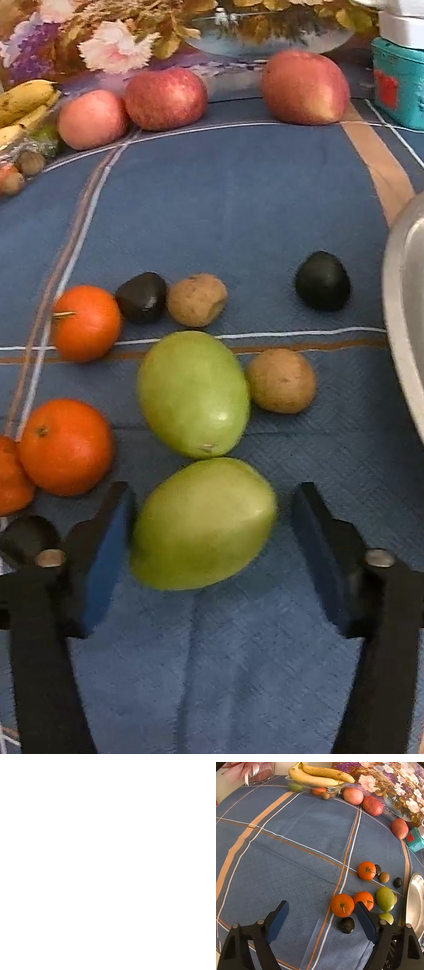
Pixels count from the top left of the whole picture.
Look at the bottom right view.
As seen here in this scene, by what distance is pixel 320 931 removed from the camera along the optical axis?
0.432ft

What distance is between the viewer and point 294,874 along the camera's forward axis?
0.16 meters

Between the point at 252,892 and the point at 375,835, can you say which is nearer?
the point at 252,892

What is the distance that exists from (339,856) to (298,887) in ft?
0.32

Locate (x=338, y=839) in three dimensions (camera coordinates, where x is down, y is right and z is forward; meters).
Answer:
(-0.058, 0.039, 0.204)

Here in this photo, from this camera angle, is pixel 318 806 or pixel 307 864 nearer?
pixel 307 864

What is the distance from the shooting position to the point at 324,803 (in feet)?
0.81

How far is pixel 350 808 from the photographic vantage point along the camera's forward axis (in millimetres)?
262

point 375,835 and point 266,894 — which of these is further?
point 375,835

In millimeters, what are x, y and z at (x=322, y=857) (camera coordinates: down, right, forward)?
(-16, 5, 181)

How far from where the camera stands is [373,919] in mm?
70

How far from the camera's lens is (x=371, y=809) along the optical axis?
260 mm

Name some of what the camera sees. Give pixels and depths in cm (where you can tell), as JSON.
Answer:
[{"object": "blue checked tablecloth", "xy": [287, 858], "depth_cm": 16.7}, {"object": "clear tray", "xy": [306, 786]}, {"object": "dark plum", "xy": [346, 924], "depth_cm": 12.8}]

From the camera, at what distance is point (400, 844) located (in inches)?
10.36

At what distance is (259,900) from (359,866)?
185 millimetres

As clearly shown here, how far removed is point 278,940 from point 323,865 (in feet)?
0.50

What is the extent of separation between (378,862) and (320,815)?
181 millimetres

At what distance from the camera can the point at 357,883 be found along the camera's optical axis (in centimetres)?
17.6
